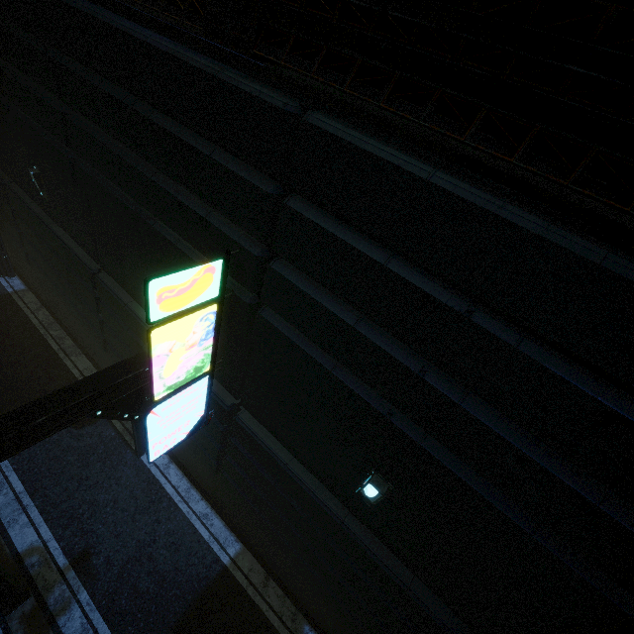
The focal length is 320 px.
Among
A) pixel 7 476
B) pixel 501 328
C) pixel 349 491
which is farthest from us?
pixel 7 476

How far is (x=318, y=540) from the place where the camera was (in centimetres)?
689

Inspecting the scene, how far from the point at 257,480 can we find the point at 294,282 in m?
5.60

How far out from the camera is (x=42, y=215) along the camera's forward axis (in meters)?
10.3

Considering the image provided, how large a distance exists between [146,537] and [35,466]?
14.3ft

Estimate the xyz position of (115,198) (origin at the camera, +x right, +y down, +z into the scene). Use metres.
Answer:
(-4.22, -2.48, 6.63)

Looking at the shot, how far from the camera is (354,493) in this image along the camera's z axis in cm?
582

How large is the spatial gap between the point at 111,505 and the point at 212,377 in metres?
7.34

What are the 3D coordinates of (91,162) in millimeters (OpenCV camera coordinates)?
(-4741, -3240, 6668)

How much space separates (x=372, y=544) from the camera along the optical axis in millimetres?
5949

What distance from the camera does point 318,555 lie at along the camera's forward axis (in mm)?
7242

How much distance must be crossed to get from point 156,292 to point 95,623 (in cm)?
984

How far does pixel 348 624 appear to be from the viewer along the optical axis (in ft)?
24.9

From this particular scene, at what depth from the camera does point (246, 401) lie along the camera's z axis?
22.8 feet

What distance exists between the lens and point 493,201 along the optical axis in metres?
2.73

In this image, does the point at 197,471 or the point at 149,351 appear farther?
the point at 197,471

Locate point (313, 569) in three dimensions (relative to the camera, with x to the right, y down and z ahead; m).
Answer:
(-0.08, 6.04, 7.60)

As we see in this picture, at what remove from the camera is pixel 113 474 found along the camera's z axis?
10.7 metres

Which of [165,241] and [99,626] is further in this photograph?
[99,626]

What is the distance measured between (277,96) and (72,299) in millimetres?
11457

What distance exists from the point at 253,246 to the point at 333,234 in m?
1.52

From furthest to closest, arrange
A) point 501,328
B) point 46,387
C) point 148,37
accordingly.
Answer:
point 46,387 → point 148,37 → point 501,328
